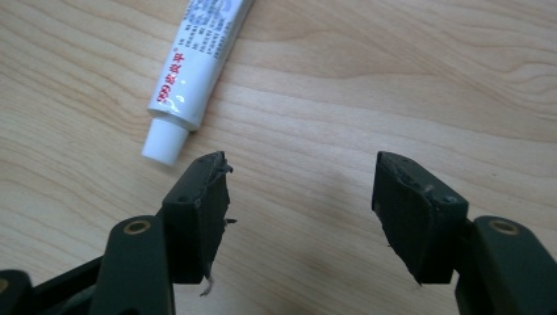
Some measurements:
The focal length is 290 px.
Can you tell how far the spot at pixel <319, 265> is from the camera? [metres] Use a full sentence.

The spot at pixel <319, 265> lies at roughly 0.124m from the camera.

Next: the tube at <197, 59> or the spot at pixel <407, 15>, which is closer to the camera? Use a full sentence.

Depth-wise, of the tube at <197, 59> and the spot at pixel <407, 15>, the nearer is the tube at <197, 59>.

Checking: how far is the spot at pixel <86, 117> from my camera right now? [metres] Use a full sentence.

The scene depth at the spot at pixel <86, 117> is 0.129m.

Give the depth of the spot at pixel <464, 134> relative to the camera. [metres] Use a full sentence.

The spot at pixel <464, 134> is at a depth of 0.132m.

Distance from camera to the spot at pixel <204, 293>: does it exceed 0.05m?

Yes.

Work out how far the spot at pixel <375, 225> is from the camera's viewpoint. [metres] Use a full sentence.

The camera is separated from the spot at pixel <375, 225> by 0.126m.

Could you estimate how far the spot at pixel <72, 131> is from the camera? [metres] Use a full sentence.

From where the picture was taken, the spot at pixel <72, 131> is about 0.128m away.

